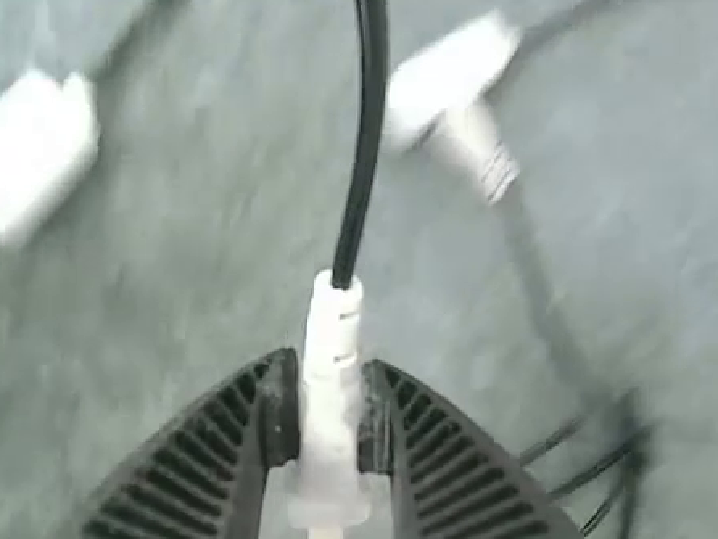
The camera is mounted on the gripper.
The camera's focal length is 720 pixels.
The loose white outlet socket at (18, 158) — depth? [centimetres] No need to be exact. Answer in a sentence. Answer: The loose white outlet socket at (18, 158) lies at roughly 26cm from the camera.
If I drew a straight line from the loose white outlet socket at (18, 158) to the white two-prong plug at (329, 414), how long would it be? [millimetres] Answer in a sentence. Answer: The actual distance between the loose white outlet socket at (18, 158) and the white two-prong plug at (329, 414) is close to 188mm.
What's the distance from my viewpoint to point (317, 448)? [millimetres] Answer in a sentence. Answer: Seen from the camera, point (317, 448) lies at a depth of 120mm.
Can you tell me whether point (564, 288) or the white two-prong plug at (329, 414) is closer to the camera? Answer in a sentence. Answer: In the comparison between point (564, 288) and the white two-prong plug at (329, 414), the closer to the camera is the white two-prong plug at (329, 414).
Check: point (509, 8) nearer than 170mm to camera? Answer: Nope.
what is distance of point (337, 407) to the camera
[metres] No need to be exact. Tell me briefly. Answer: The distance between the lens and point (337, 407) is 0.12m.
